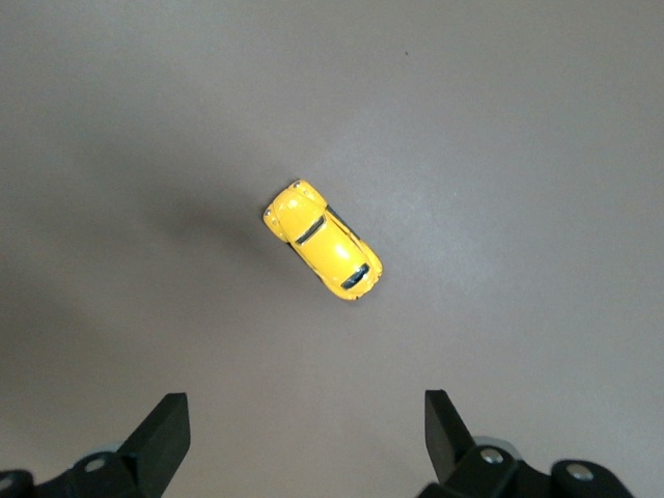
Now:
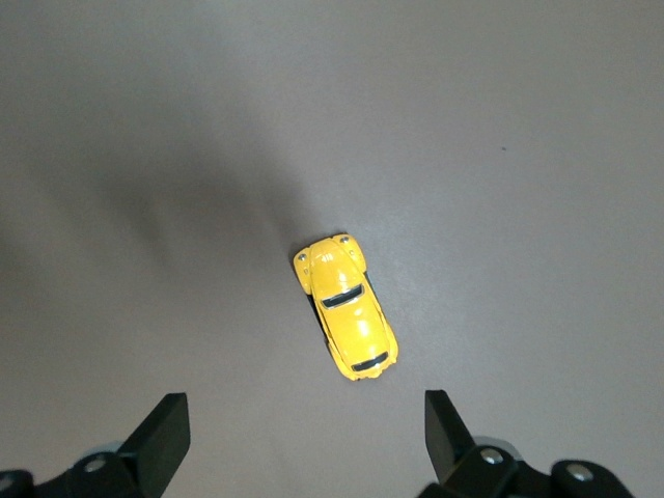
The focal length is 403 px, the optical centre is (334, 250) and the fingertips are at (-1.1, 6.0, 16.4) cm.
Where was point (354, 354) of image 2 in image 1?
[342, 276]
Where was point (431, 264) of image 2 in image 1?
[382, 178]
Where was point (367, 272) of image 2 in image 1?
[329, 205]
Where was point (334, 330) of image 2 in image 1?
[314, 260]
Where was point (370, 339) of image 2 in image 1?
[351, 258]
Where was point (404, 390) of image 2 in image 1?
[402, 294]
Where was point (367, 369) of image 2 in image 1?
[357, 283]
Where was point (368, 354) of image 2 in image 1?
[353, 270]
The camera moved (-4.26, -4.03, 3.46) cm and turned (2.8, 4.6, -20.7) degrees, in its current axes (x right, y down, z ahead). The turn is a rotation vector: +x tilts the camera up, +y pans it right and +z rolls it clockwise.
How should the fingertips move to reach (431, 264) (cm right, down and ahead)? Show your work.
In image 1: (382, 178)
Lens distortion: small
Without the rotation = (382, 178) rotated by (-2.8, -4.6, 20.7) degrees = (368, 214)
Parallax in x = 368 - 431 = -63 px
Pixels from centre = 368 - 334 = 34 px
Depth = (focal length · move right - pixels from centre · move ahead) / parallax = (403 · (-4.26) - 34 · 3.46) / (-63) = (-1716.78 - 117.64) / (-63) = -1834.42 / (-63) = 29.1 cm
Right of the camera = (x - centre x) · depth / focal length = (431 - 334) · 29.1 / 403 = 7.0 cm
Down from the camera = (y - centre y) · depth / focal length = (264 - 250) · 29.1 / 403 = 1.0 cm
Offset = (right, down, depth) - fingertips = (7.0, 1.0, 29.1) - (-1.1, 6.0, 16.4) = (8.1, -5.0, 12.7) cm
If I closed now, would that point be between the fingertips? no
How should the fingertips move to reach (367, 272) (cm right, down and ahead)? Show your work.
In image 1: (329, 205)
Lens distortion: small
Without the rotation = (329, 205) rotated by (-2.8, -4.6, 20.7) degrees = (310, 220)
Parallax in x = 310 - 367 = -57 px
Pixels from centre = 310 - 334 = -24 px
Depth = (focal length · move right - pixels from centre · move ahead) / parallax = (403 · (-4.26) - (-24) · 3.46) / (-57) = (-1716.78 - (-83.04)) / (-57) = -1633.74 / (-57) = 28.7 cm
Right of the camera = (x - centre x) · depth / focal length = (367 - 334) · 28.7 / 403 = 2.4 cm
Down from the camera = (y - centre y) · depth / focal length = (272 - 250) · 28.7 / 403 = 1.6 cm
Offset = (right, down, depth) - fingertips = (2.4, 1.6, 28.7) - (-1.1, 6.0, 16.4) = (3.5, -4.4, 12.3) cm
If I closed now, would that point be between the fingertips? no
